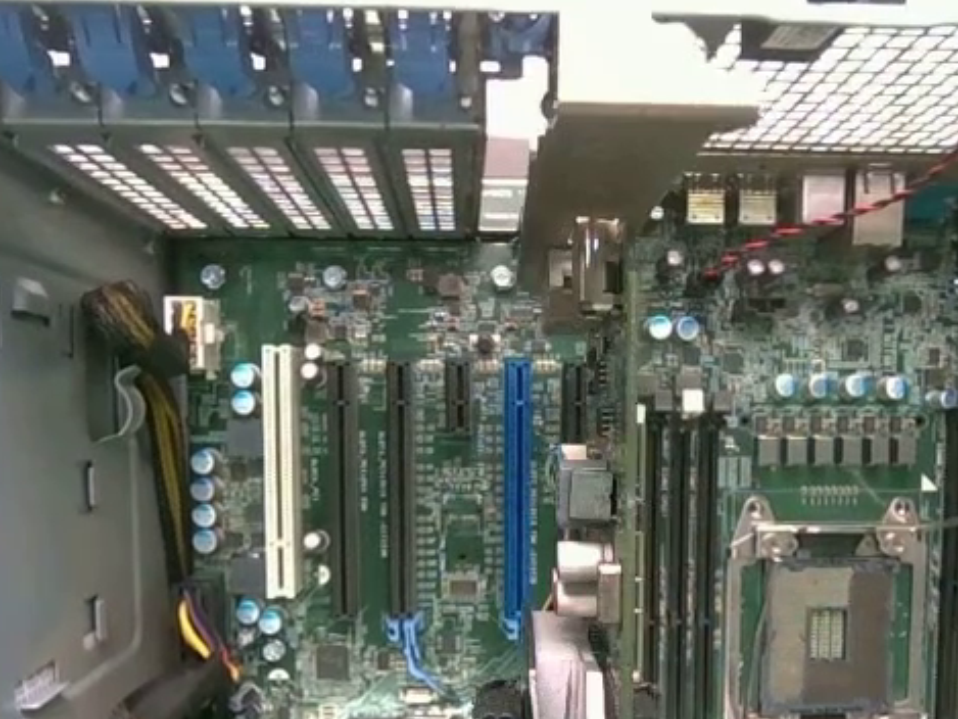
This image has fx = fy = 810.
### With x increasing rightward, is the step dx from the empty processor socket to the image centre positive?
No.

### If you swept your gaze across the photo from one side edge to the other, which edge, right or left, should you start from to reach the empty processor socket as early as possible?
Right.

